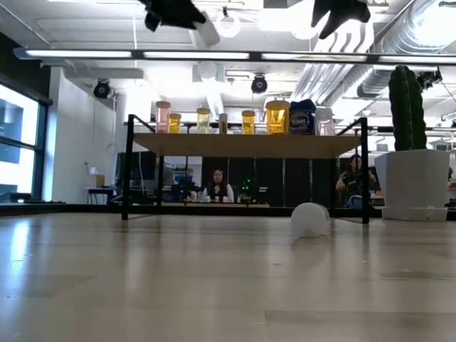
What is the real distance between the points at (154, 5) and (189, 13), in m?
0.075
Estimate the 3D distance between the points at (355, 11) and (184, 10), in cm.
30.9
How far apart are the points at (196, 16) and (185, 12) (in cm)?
2.2
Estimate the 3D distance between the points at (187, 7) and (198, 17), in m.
0.026
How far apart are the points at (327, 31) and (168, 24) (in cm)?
30.4
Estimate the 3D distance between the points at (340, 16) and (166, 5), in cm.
33.0
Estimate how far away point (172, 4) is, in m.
0.550
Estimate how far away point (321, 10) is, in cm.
52.2
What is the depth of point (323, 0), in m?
0.519
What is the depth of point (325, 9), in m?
0.518
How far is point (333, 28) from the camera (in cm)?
55.9
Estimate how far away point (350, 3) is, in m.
0.555
